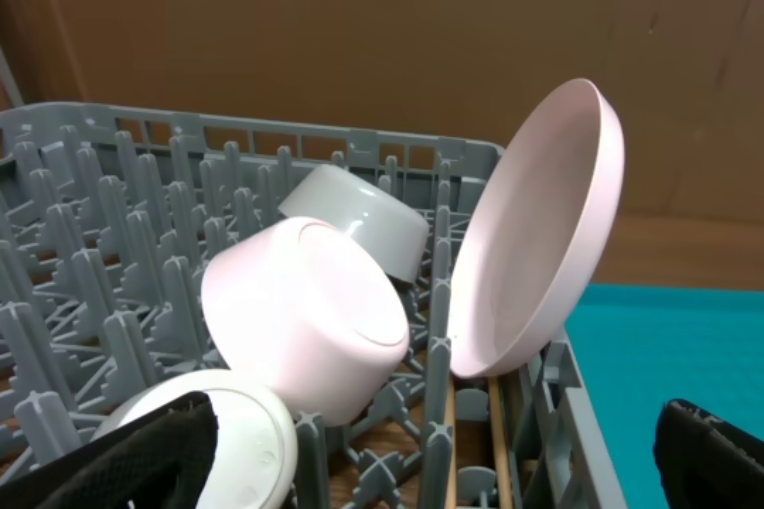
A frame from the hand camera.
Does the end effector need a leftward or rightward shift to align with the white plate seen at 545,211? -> Right
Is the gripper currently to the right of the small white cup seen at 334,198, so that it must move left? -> Yes
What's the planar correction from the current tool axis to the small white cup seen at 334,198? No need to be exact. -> Left 7 cm; down 3 cm
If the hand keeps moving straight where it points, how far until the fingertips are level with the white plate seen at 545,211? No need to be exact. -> 21 cm
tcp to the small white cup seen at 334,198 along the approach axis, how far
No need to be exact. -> 22 cm
